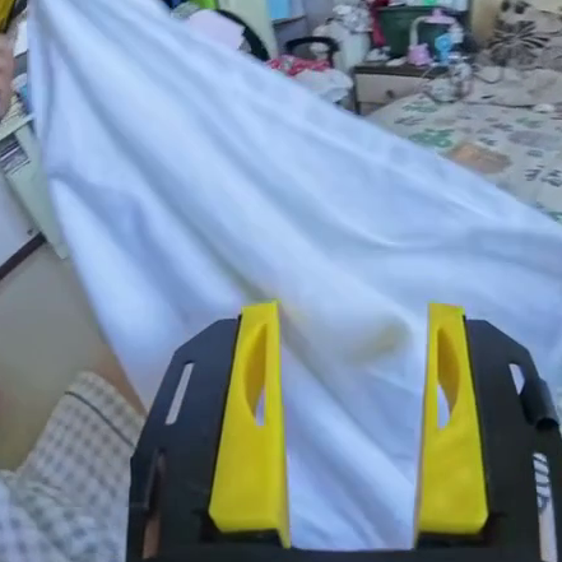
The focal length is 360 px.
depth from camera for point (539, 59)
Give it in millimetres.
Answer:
1226
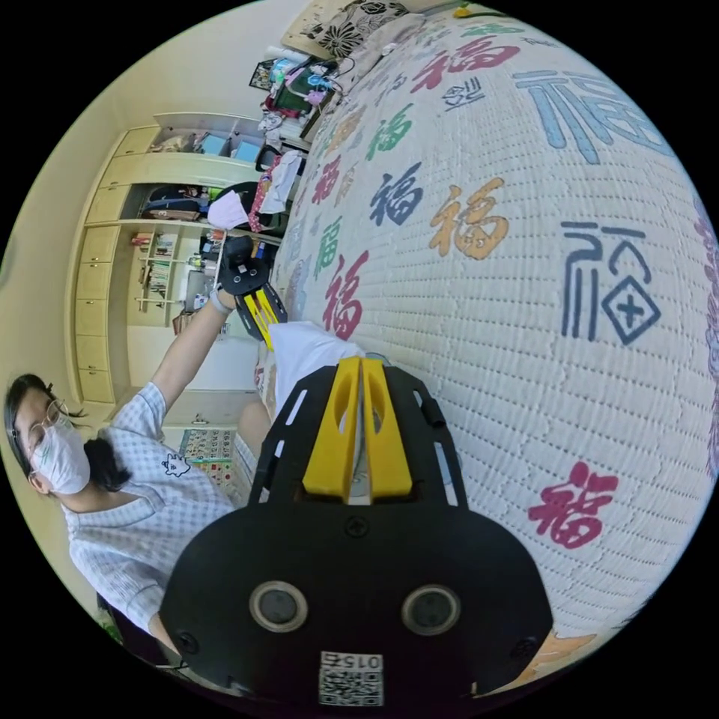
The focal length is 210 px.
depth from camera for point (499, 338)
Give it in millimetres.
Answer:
104
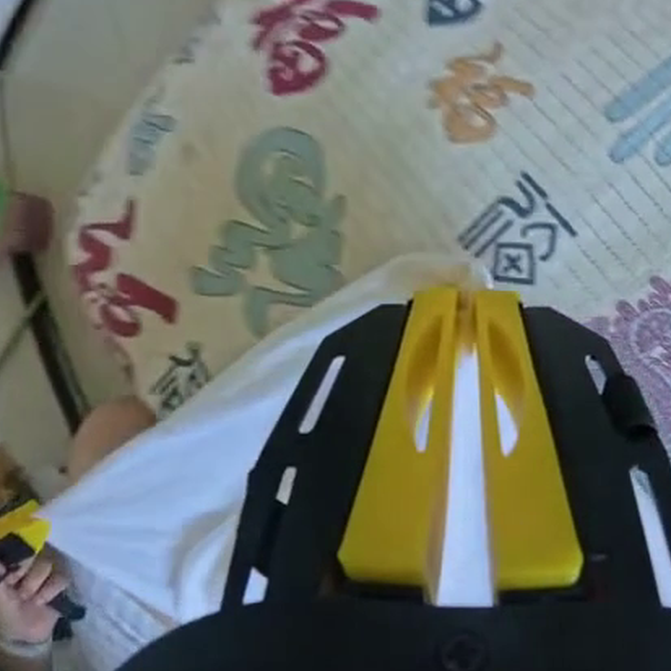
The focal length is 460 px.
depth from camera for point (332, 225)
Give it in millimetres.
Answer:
336
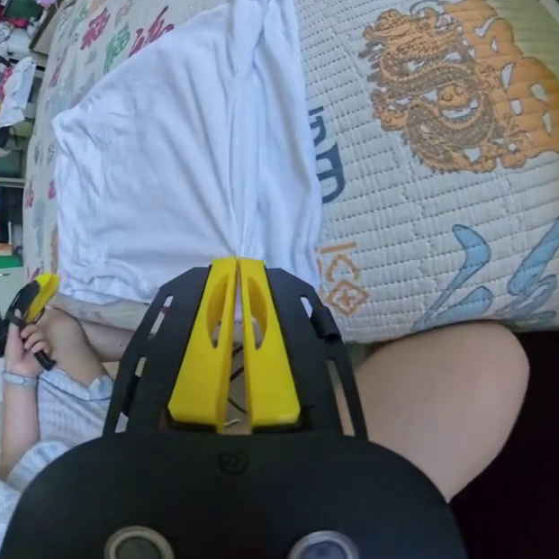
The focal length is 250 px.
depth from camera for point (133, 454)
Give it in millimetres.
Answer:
42
